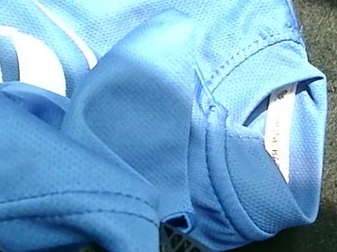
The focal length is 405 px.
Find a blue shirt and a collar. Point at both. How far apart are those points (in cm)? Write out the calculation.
Blue shirt: pixel (105, 123), depth ≈ 13.7 cm
Collar: pixel (277, 133), depth ≈ 16.0 cm
Difference in the image plane ≈ 6.4 cm
Depth difference = 16.0 - 13.7 = 2.3 cm
Straight-line distance = sqrt(difference in the image plane^2 + depth difference^2) = sqrt(6.4^2 + 2.3^2) = 6.8 cm
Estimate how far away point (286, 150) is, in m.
0.161
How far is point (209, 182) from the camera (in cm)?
15.6
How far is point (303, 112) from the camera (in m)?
0.163
